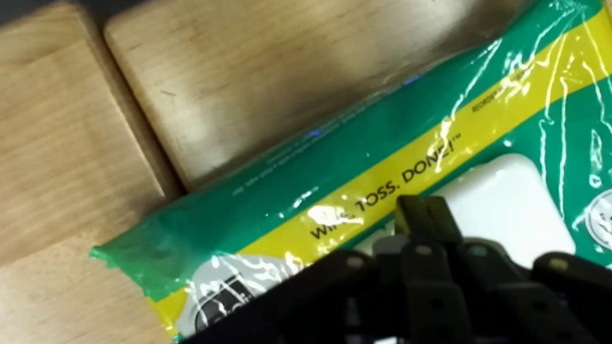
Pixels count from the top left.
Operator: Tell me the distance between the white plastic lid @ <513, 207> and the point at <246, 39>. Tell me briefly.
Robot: About 5.3 inches, straight-line.
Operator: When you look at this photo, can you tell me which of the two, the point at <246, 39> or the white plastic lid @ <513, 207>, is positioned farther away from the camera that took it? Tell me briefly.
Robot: Probably the point at <246, 39>.
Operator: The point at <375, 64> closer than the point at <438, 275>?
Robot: No.
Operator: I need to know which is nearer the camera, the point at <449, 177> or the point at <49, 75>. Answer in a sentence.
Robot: That would be the point at <449, 177>.
